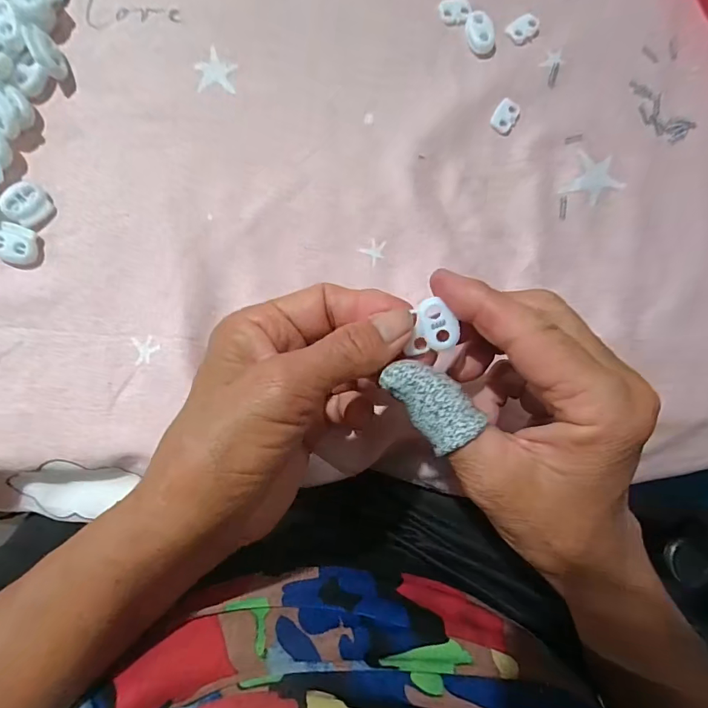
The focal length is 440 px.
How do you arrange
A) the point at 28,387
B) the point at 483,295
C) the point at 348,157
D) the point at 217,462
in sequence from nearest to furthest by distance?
the point at 217,462
the point at 483,295
the point at 28,387
the point at 348,157

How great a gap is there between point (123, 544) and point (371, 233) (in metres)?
0.193

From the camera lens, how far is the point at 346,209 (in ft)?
0.838

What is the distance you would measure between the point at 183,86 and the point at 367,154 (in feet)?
0.345

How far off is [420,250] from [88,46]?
0.207m

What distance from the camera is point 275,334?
186 mm

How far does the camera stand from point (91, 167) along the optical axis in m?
0.245

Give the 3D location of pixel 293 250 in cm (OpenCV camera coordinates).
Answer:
(-3.3, -5.4, 24.9)

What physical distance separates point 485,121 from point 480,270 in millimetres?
86

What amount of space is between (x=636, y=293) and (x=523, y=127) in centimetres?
11.6

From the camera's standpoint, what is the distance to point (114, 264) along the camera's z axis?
0.238 m

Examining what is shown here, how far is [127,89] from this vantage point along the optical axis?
25.5cm

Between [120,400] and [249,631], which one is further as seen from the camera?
[120,400]

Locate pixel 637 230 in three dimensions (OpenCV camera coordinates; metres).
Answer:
(0.167, -0.070, 0.269)

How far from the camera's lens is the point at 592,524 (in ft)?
0.519

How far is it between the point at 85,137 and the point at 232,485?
0.697ft

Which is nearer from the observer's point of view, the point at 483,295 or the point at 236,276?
the point at 483,295

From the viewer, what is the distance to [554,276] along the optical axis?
258mm

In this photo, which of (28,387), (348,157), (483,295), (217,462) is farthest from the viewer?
(348,157)

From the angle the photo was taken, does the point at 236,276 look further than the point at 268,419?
Yes

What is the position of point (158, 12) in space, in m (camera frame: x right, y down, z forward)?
(-0.105, -0.180, 0.262)

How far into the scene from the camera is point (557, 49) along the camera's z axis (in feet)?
0.917

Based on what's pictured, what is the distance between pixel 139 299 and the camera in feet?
0.772
